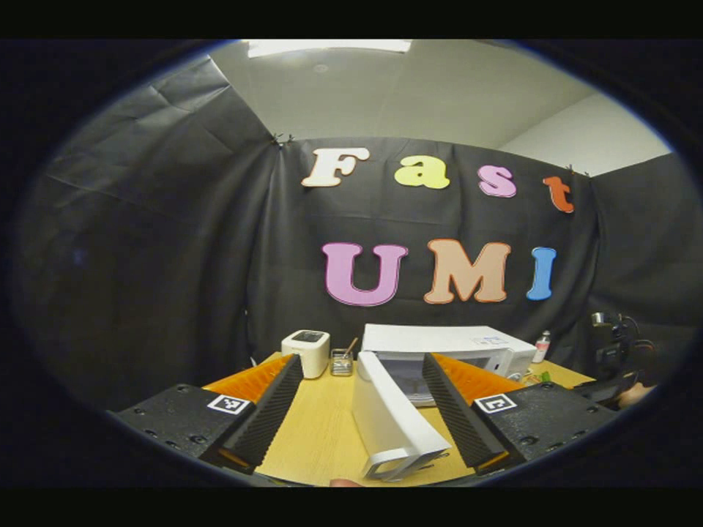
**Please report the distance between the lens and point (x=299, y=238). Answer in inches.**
I'd say 34.2 in.

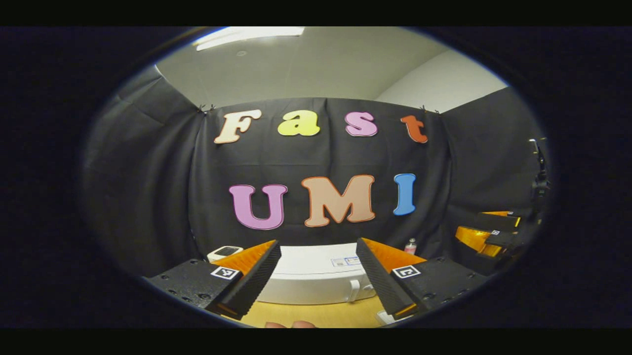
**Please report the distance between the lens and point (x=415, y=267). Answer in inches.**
I'd say 2.4 in.

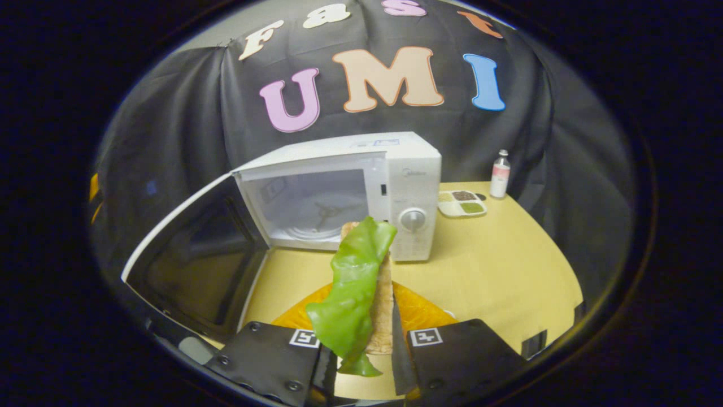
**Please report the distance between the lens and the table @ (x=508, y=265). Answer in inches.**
I'd say 11.3 in.

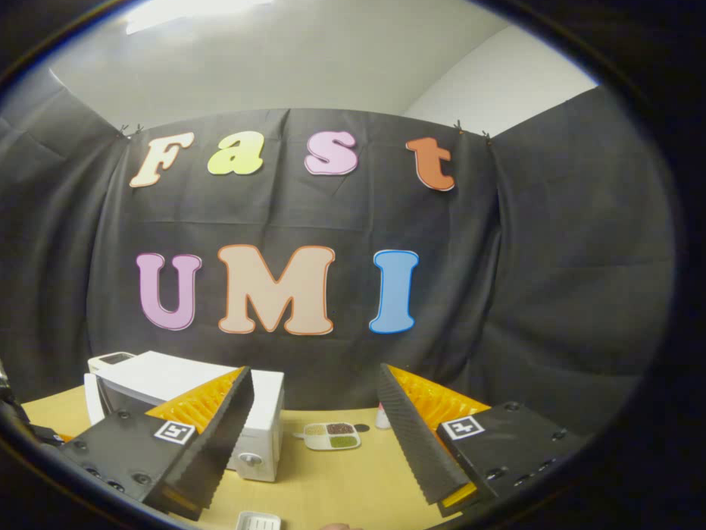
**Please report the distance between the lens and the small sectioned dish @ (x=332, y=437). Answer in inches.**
I'd say 21.2 in.

